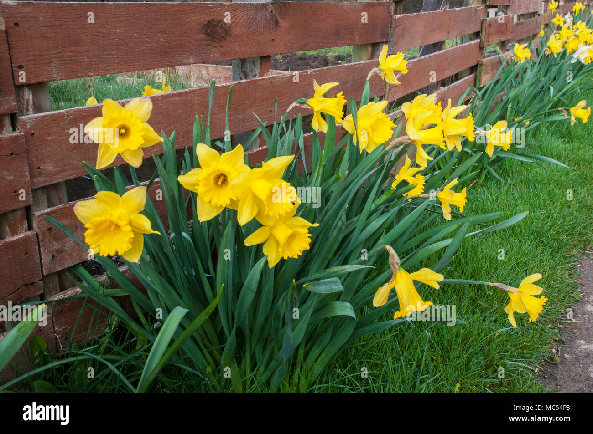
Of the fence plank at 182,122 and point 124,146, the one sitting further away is the fence plank at 182,122.
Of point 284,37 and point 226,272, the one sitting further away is point 284,37.
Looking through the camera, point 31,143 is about 118.0 centimeters away.
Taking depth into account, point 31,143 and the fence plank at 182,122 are 33.1 centimeters apart.
